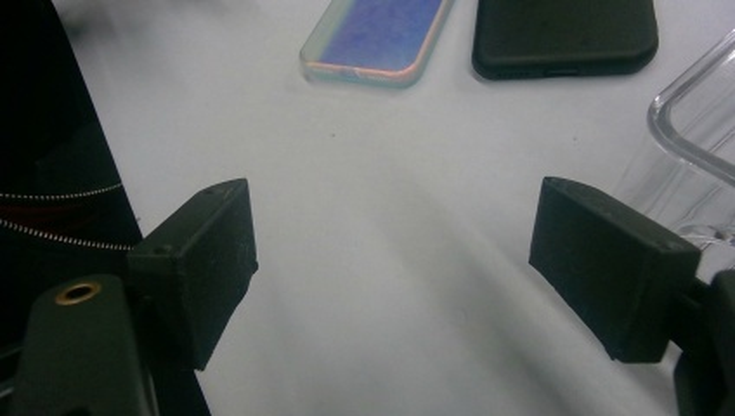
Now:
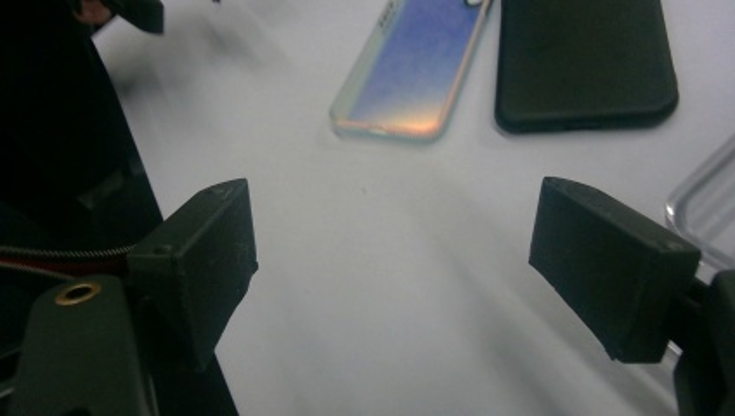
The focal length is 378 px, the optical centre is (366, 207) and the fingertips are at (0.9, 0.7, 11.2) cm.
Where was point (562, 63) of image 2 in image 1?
[543, 7]
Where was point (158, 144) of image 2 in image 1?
[110, 91]
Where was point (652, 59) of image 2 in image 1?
[634, 4]
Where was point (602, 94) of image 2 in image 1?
[582, 39]
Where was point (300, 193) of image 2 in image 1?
[266, 139]
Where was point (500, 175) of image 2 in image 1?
[476, 121]
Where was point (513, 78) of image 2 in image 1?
[493, 21]
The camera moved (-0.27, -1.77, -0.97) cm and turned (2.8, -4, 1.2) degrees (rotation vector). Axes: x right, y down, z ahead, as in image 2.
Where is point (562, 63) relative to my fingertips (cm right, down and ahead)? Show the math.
Same point in image 1: (543, 7)
Lens distortion: small
With the camera's turn undone = (543, 7) rotated by (-2.8, 4, -1.2) degrees = (567, 20)
Disparity in y = 20 - 63 = -43 px
Pixels from centre = 20 - 207 = -187 px
Depth = (focal length · move down - pixels from centre · move ahead) / disparity = (378 · (-1.77) - (-187) · (-0.97)) / (-43) = (-669.06 - 181.39) / (-43) = -850.45 / (-43) = 19.8 cm
Right of the camera = (x - centre x) · depth / focal length = (562 - 366) · 19.8 / 378 = 10.3 cm
Down from the camera = (y - centre y) · depth / focal length = (63 - 207) · 19.8 / 378 = -7.5 cm
Offset = (right, down, depth) - fingertips = (10.3, -7.5, 19.8) - (0.9, 0.7, 11.2) = (9.4, -8.2, 8.6) cm
Between the fingers? no
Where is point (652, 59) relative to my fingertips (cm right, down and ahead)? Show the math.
Same point in image 1: (634, 4)
Lens distortion: small
With the camera's turn undone = (634, 4) rotated by (-2.8, 4, -1.2) degrees = (664, 11)
Disparity in y = 11 - 59 = -48 px
Pixels from centre = 11 - 207 = -196 px
Depth = (focal length · move down - pixels from centre · move ahead) / disparity = (378 · (-1.77) - (-196) · (-0.97)) / (-48) = (-669.06 - 190.12) / (-48) = -859.18 / (-48) = 17.9 cm
Right of the camera ≈ 13.7 cm
Down from the camera ≈ -7.1 cm
Offset = (right, down, depth) - fingertips = (13.7, -7.1, 17.9) - (0.9, 0.7, 11.2) = (12.8, -7.8, 6.7) cm
Between the fingers? no
